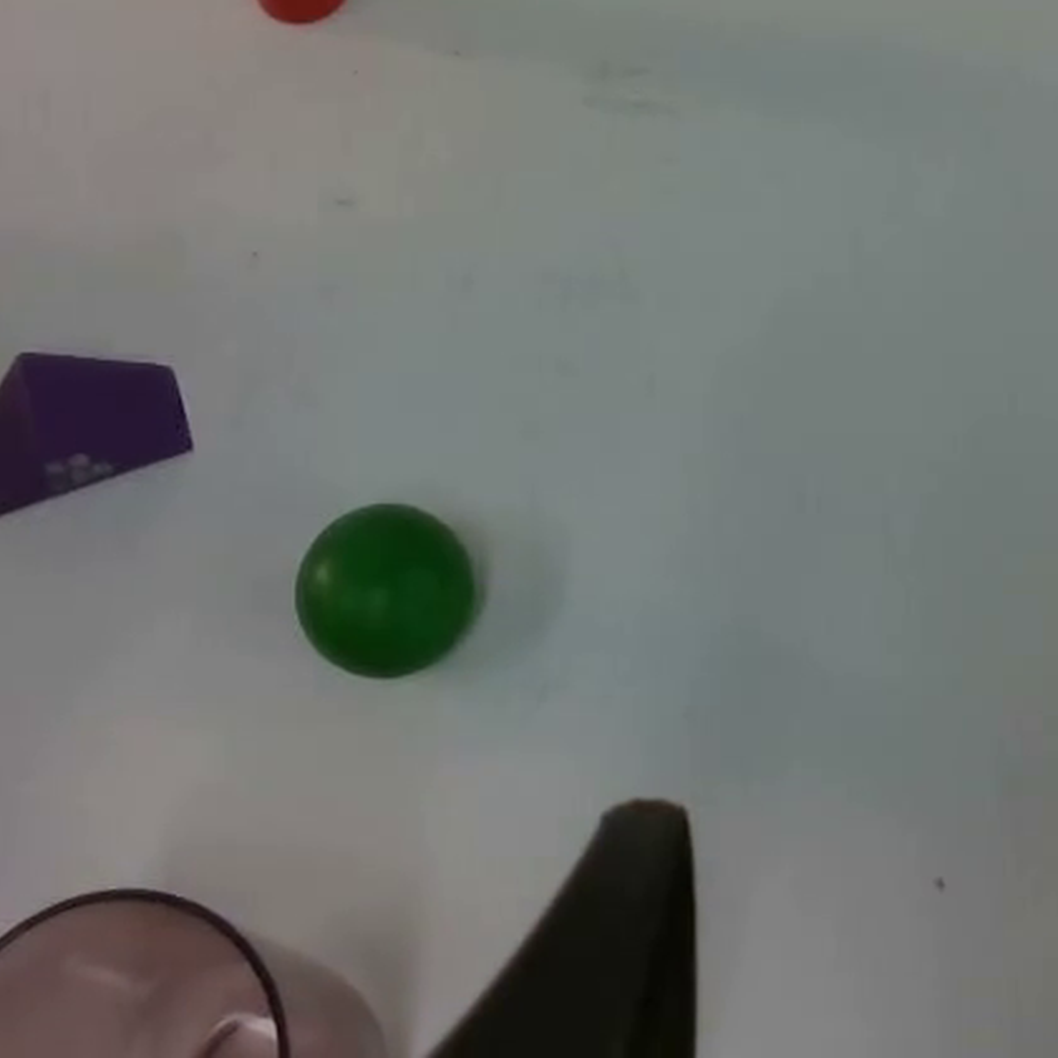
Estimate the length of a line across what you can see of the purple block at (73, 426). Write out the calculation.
Physical size ≈ 3.7 cm
Edges: (49, 355), (92, 482)
Apparent size = sqrt((92 - 49)^2 + (482 - 355)^2) = 134 px
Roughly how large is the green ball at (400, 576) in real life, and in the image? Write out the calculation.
Physical size ≈ 4.3 cm
Edges: (324, 653), (447, 530)
Apparent size = sqrt((447 - 324)^2 + (653 - 530)^2) = 174 px
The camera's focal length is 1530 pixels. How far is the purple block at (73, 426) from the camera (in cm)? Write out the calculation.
Depth = focal length * physical size / apparent size = 1530 * 3.7 / 134 = 42.2 cm
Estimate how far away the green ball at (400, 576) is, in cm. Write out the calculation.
Depth = focal length * physical size / apparent size = 1530 * 4.3 / 174 = 37.8 cm
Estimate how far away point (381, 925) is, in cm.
38.3
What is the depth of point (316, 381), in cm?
44.6
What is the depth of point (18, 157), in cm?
48.0
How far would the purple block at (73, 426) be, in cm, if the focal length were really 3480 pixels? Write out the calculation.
Depth = focal length * physical size / apparent size = 3480 * 3.7 / 134 = 96.1 cm
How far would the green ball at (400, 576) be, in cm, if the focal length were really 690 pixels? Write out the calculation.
Depth = focal length * physical size / apparent size = 690 * 4.3 / 174 = 17.1 cm
